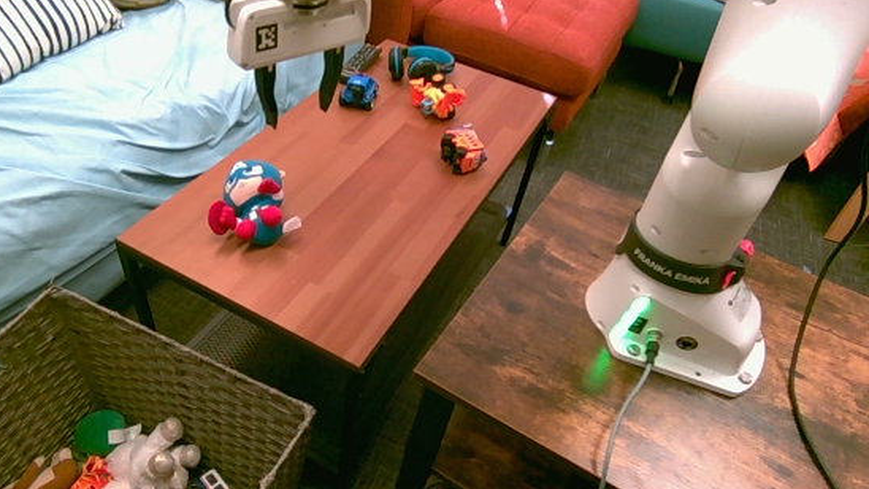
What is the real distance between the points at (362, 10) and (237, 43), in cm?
18.1
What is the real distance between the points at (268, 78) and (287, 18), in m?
0.078
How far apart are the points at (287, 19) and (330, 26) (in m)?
0.066
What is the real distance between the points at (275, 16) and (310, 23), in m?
0.056
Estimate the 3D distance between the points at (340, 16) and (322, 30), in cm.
3.1
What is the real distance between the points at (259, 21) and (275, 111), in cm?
13.1
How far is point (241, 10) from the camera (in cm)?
72.0
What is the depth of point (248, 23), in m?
0.724
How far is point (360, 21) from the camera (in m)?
0.826
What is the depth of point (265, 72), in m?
0.790
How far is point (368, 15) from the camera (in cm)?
82.3
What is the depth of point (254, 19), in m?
0.727
